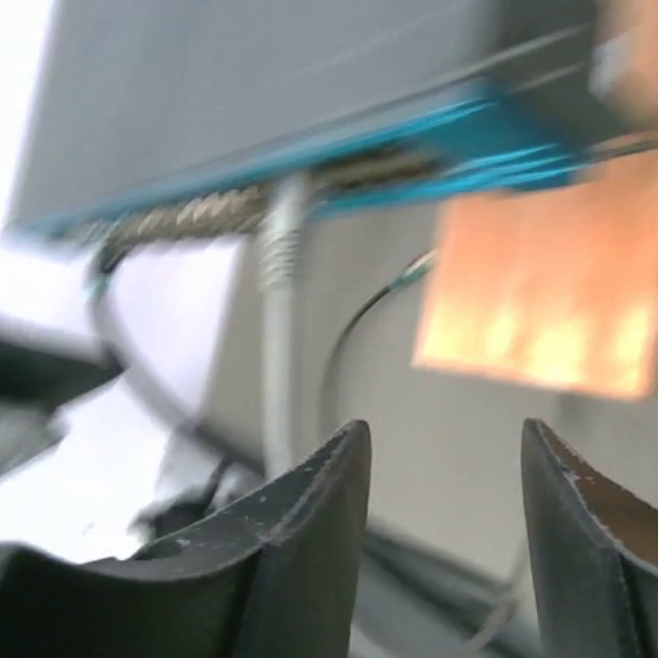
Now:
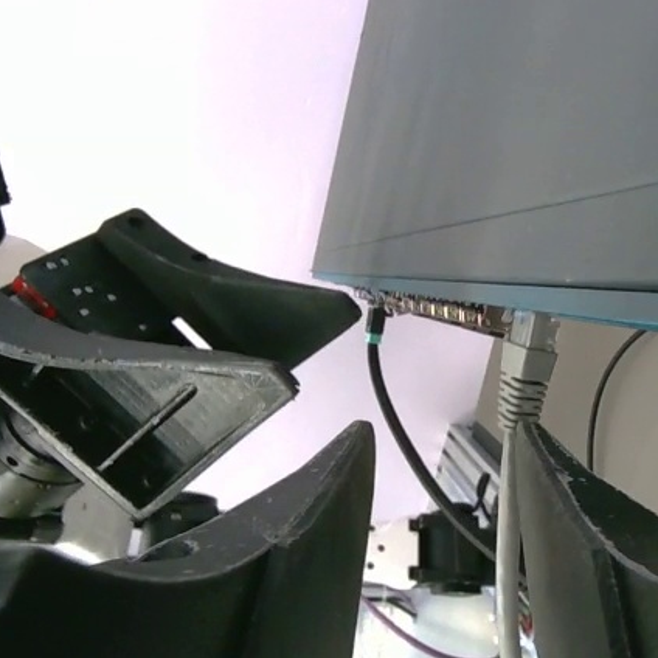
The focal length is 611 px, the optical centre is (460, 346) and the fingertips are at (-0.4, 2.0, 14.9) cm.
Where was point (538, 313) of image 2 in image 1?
[299, 167]
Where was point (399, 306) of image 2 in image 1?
[138, 233]
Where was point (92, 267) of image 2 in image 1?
out of view
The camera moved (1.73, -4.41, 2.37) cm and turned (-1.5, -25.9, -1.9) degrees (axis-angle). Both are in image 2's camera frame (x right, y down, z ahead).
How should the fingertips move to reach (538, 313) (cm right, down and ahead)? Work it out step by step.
In image 1: (299, 167)
Lens distortion: small
Without the rotation = (299, 167) rotated by (1.5, 25.9, 1.9) degrees = (586, 151)
Disparity in y = 151 - 313 = -162 px
Pixels from centre = 151 - 346 = -195 px
Depth = (focal length * move down - pixels from centre * move ahead) / disparity = (611 * (-4.41) - (-195) * 2.37) / (-162) = (-2694.51 - (-462.15)) / (-162) = -2232.36 / (-162) = 13.8 cm
Right of the camera = (x - centre x) * depth / focal length = (538 - 460) * 13.8 / 611 = 1.8 cm
Down from the camera = (y - centre y) * depth / focal length = (313 - 346) * 13.8 / 611 = -0.7 cm
Offset = (right, down, depth) - fingertips = (1.8, -0.7, 13.8) - (-0.4, 2.0, 14.9) = (2.2, -2.7, -1.1) cm
Is that point where the fingertips would close? no
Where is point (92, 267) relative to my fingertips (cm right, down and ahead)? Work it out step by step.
In image 1: out of view, so can't triangulate
Depth by eye ~ 25.6 cm
Right of the camera ~ -15.7 cm
Down from the camera ~ -3.4 cm
Offset = (right, down, depth) - fingertips = (-15.7, -3.4, 25.6) - (-0.4, 2.0, 14.9) = (-15.3, -5.4, 10.7) cm
Is that point where the fingertips would close? no
